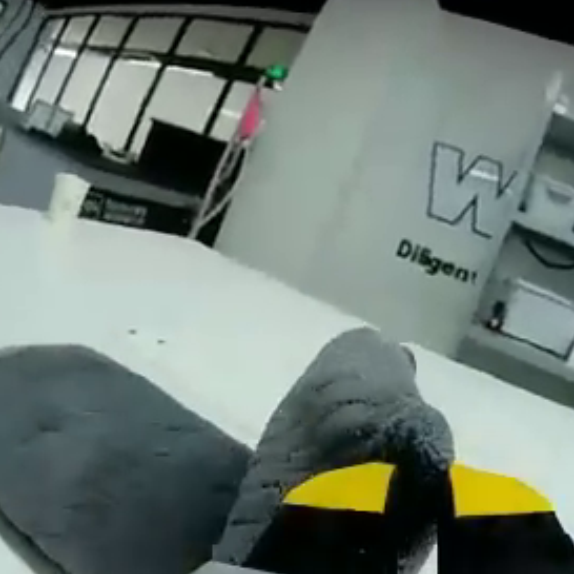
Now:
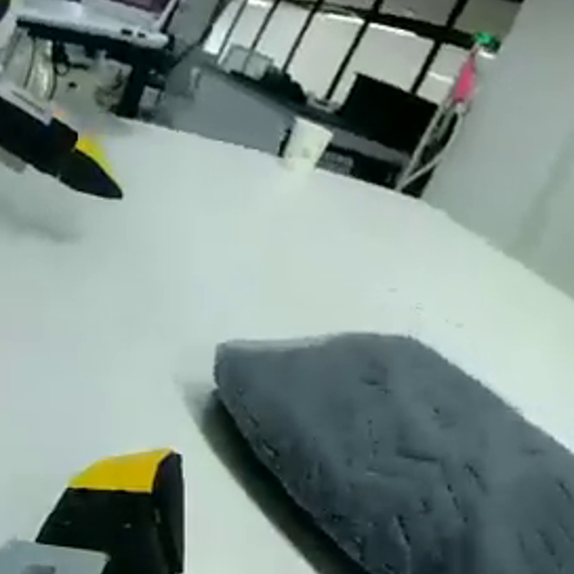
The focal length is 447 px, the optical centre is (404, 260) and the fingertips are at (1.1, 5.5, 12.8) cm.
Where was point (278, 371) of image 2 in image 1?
out of view
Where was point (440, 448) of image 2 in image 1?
[86, 429]
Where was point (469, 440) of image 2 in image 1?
[112, 422]
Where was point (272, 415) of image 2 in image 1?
out of view
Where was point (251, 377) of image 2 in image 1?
out of view
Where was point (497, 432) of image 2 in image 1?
[144, 416]
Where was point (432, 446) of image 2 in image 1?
[79, 428]
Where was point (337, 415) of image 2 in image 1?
[7, 407]
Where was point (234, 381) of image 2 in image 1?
out of view
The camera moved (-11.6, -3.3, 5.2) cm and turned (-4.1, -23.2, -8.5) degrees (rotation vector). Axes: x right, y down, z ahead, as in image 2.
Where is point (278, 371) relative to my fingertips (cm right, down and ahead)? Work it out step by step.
In image 1: out of view, so can't triangulate
Estimated depth ≈ 19.1 cm
Right of the camera ≈ -5.7 cm
Down from the camera ≈ 5.0 cm
Offset = (right, down, depth) - fingertips = (-5.7, 5.0, 19.1) - (1.1, 5.5, 12.8) = (-6.8, -0.5, 6.3) cm
Between the fingers? no
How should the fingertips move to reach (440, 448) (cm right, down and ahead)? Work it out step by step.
In image 1: (86, 429)
Lens distortion: too large to triangulate
Estimated depth ≈ 19.4 cm
Right of the camera ≈ 1.7 cm
Down from the camera ≈ 8.7 cm
Offset = (right, down, depth) - fingertips = (1.7, 8.7, 19.4) - (1.1, 5.5, 12.8) = (0.6, 3.2, 6.6) cm
Between the fingers? no
